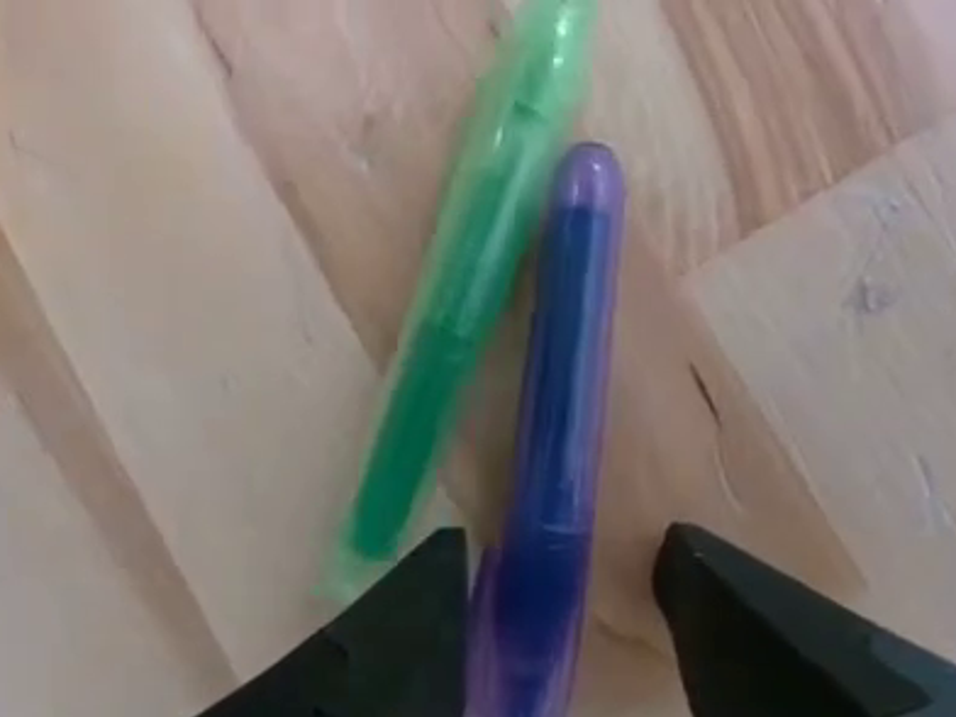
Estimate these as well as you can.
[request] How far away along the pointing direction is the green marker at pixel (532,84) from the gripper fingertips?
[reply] 1.5 centimetres
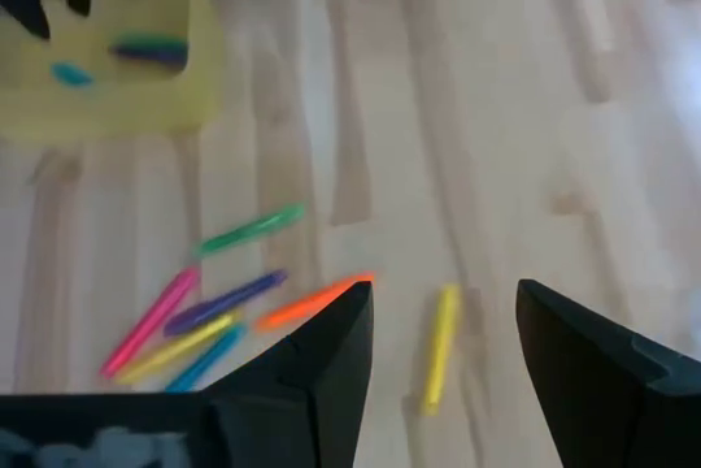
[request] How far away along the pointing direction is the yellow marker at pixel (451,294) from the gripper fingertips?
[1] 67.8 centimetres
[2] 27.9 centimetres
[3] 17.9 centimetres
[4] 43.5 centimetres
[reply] [3]
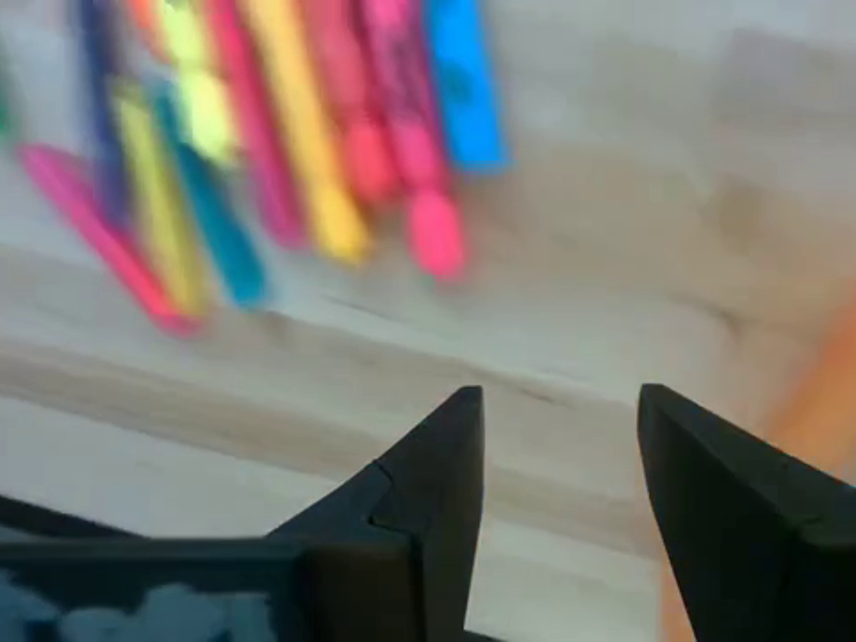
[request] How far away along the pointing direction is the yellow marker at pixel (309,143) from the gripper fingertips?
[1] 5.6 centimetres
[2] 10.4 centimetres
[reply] [2]
